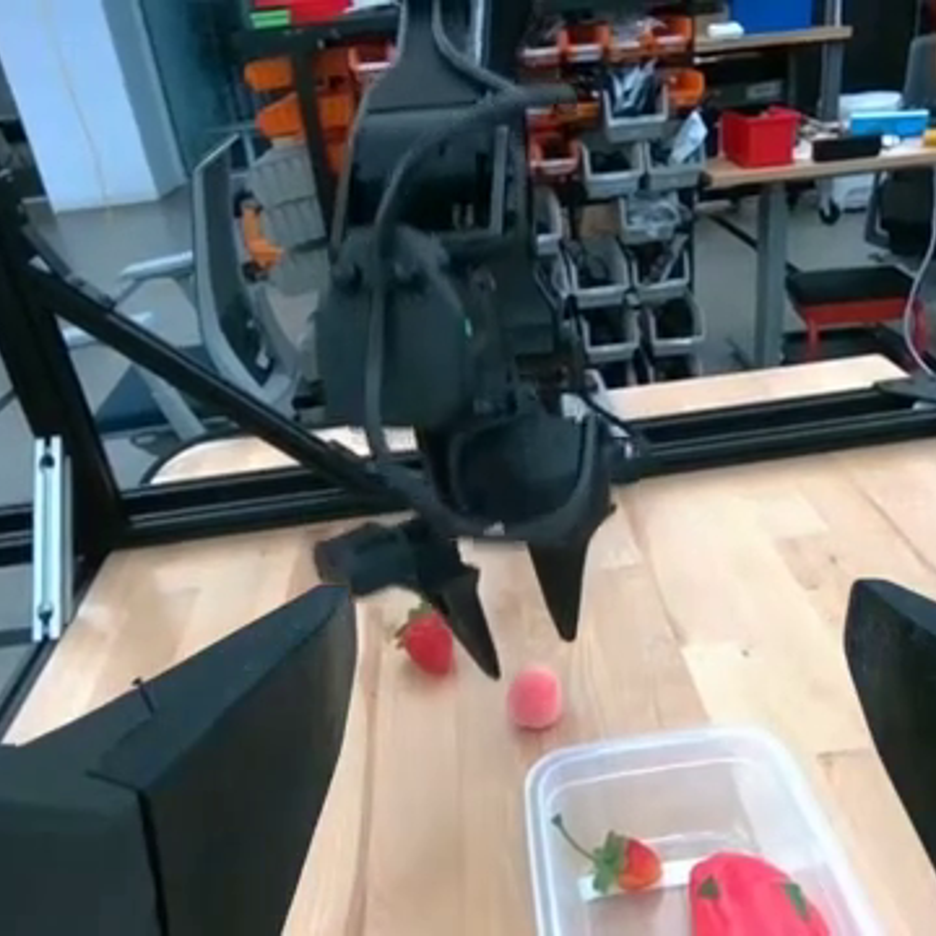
Input: How far left/right must the TCP travel to sit in line with the red toy fruit at 750,900? No need to be exact.
Output: Right 8 cm.
Input: Determine the displacement, expressed in the gripper frame, that brings the fingertips to the strawberry at 430,651. No need to be exact.
Output: Left 7 cm, down 23 cm, forward 35 cm.
Input: Would the hand remain short of the red toy fruit at 750,900 following a 30 cm forward move along its axis?
Output: No.
